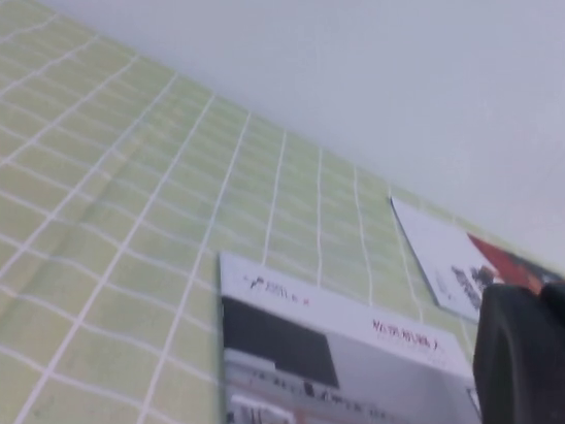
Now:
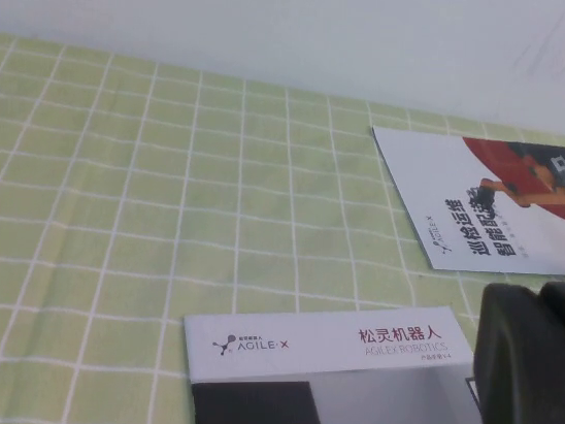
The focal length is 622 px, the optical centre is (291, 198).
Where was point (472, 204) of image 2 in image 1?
[474, 278]
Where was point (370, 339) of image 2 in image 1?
[382, 330]
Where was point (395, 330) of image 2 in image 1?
[404, 332]
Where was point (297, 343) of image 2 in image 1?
[317, 306]
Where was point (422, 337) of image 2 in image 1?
[428, 346]
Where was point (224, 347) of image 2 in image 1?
[253, 283]
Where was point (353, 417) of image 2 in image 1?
[363, 374]
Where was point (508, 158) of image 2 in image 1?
[505, 260]
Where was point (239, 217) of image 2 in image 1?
[273, 209]
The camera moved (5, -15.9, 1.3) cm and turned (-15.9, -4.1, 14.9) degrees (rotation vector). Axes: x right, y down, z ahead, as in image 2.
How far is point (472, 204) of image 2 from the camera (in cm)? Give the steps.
Match in image 1: (474, 278)
Lens distortion: small
Corrected for the turn = (474, 278) rotated by (15.9, 4.1, -14.9) degrees = (518, 48)
Parallax in y = 48 - 204 = -156 px
Pixels from centre = 48 - 198 = -150 px
Depth = (focal length * move down - pixels from centre * move ahead) / parallax = (622 * (-15.9) - (-150) * 1.3) / (-156) = (-9889.8 - (-195)) / (-156) = -9694.8 / (-156) = 62.1 cm
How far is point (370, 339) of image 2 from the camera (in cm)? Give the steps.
Match in image 1: (382, 330)
Lens distortion: small
Corrected for the turn = (382, 330) rotated by (15.9, 4.1, -14.9) degrees = (435, 124)
Parallax in y = 124 - 339 = -215 px
Pixels from centre = 124 - 198 = -74 px
Depth = (focal length * move down - pixels from centre * move ahead) / parallax = (622 * (-15.9) - (-74) * 1.3) / (-215) = (-9889.8 - (-96.2)) / (-215) = -9793.6 / (-215) = 45.6 cm
